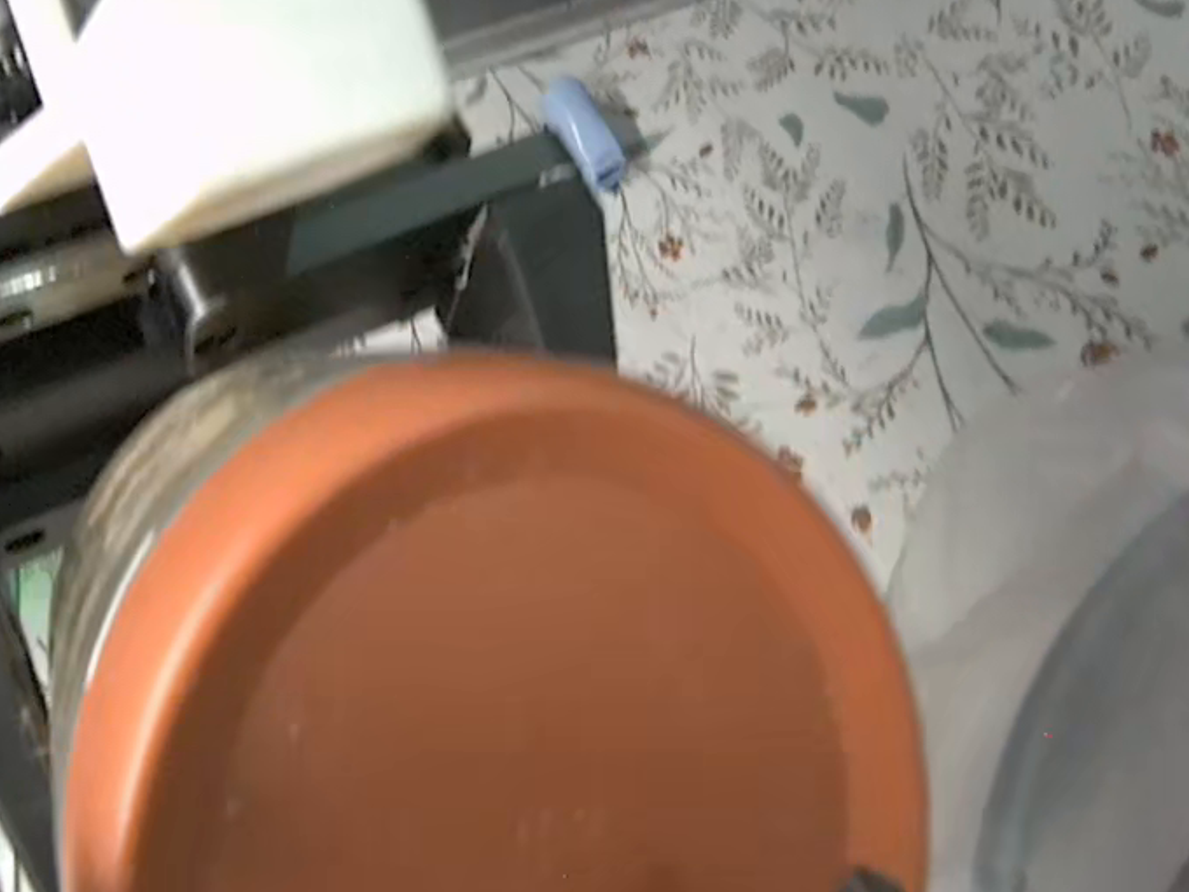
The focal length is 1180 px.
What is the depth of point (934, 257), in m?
0.582
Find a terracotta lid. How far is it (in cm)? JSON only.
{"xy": [497, 745], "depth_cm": 9.9}
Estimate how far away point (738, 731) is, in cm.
10.5
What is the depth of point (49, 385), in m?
0.174
